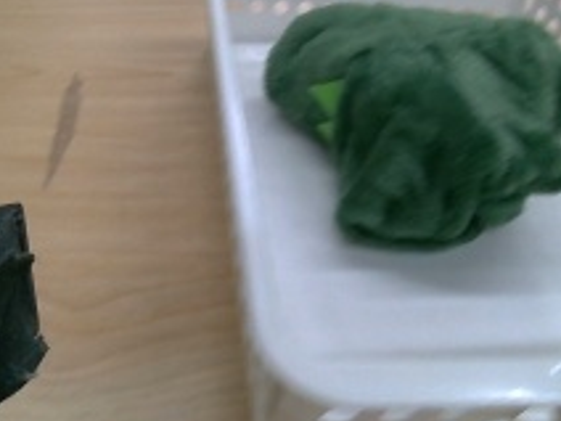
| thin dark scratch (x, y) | x=64, y=128 |
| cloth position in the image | x=435, y=125 |
